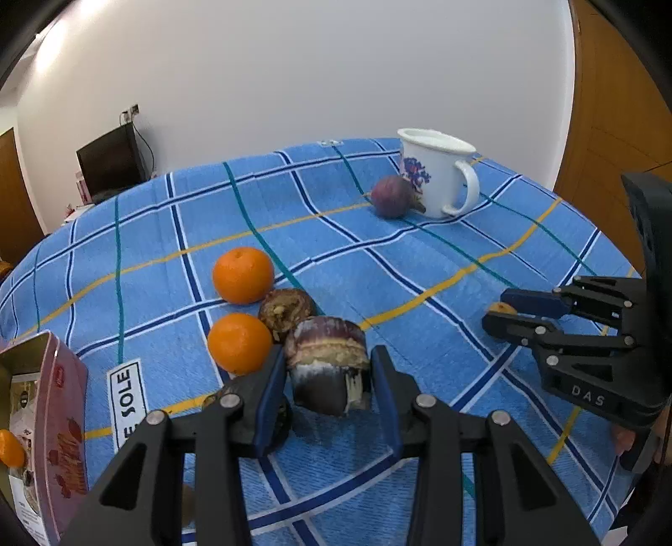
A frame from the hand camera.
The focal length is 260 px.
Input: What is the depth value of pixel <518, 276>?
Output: 8.0 inches
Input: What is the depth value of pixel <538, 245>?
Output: 9.2 inches
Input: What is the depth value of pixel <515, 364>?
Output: 5.5 inches
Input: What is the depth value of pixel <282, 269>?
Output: 8.4 inches
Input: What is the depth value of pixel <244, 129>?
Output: 42.3 inches
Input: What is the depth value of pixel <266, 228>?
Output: 10.3 inches
